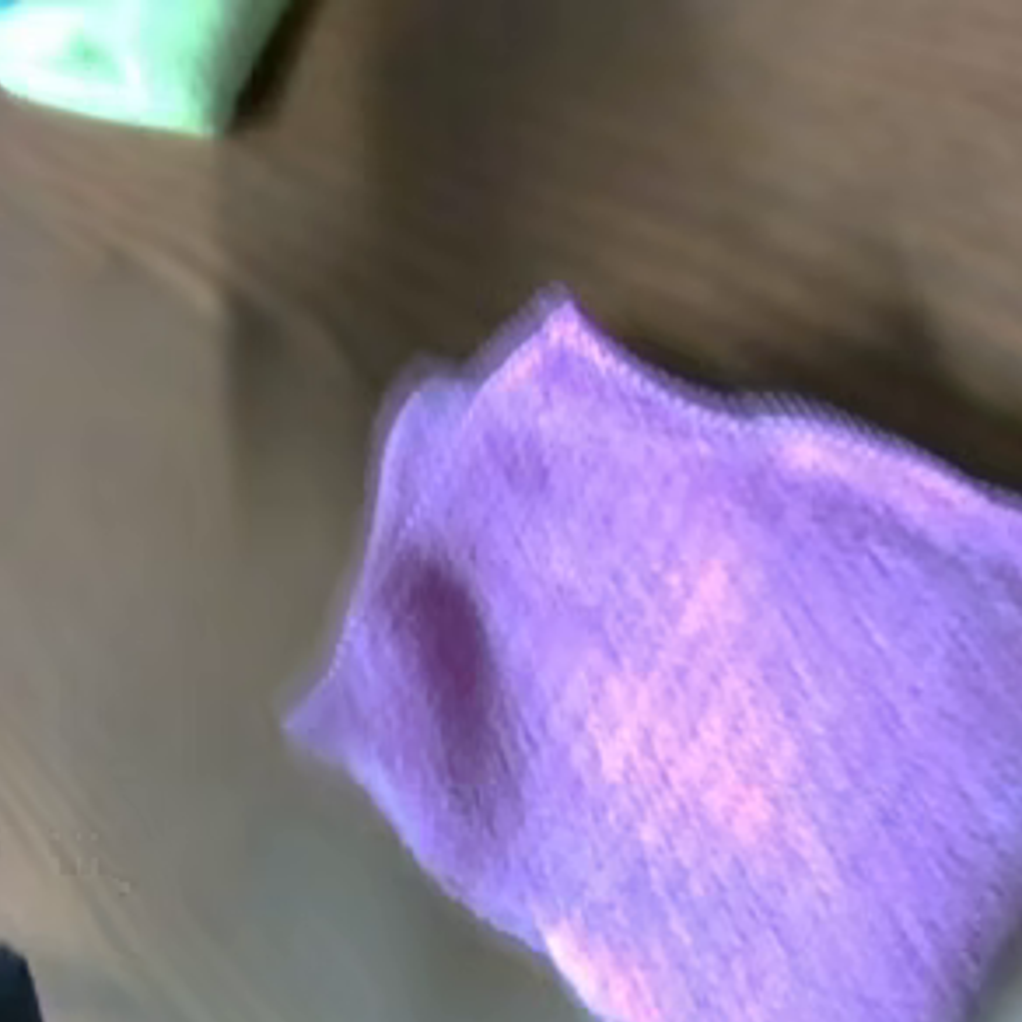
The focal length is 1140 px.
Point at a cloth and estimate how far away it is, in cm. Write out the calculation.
Location: (747, 694)
Edge pixels: (532, 946), (869, 435)
Span in pixels = √((869 − 532)² + (946 − 435)²) = 612 px
Physical span ≈ 11.3 cm
Depth = focal length × physical span / span in pixels = 1140 × 11.3 / 612 = 21.0 cm
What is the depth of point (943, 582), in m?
0.191
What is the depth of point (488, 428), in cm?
21.5
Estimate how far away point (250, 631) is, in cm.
32.7
